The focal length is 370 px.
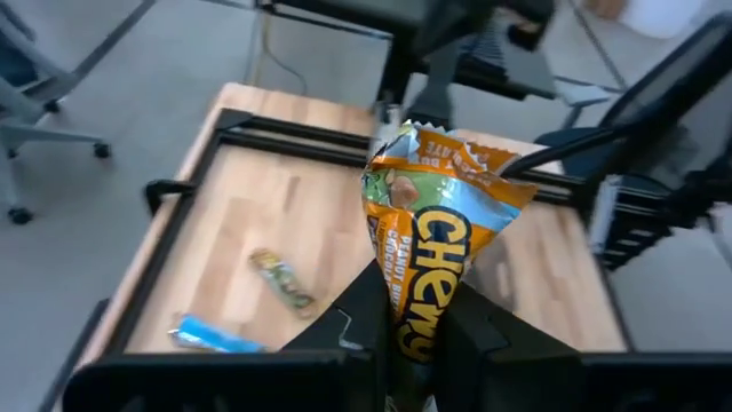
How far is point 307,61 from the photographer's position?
2.36m

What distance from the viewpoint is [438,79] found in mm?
628

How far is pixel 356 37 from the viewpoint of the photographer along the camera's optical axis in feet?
8.73

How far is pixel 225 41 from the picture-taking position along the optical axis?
7.507ft

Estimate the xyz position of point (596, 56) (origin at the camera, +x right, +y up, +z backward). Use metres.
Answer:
(1.959, 1.316, -3.162)

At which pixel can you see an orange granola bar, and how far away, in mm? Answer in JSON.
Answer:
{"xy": [440, 223], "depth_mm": 79}

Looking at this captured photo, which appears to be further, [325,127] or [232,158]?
[325,127]

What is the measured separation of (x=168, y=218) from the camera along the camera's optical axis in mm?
560

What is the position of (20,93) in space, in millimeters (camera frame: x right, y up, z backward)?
(-1123, 373, -1180)

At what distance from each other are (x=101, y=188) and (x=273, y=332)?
1.43 meters

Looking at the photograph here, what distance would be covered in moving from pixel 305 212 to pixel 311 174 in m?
0.09

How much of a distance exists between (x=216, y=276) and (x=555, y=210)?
64.9cm

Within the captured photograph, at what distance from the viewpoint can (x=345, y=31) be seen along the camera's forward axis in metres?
2.69

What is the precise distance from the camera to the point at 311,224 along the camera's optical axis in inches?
24.38

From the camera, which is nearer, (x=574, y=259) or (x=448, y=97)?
(x=448, y=97)

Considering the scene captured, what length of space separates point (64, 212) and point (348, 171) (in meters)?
1.35

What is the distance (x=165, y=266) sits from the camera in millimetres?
527

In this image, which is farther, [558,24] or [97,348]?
[558,24]
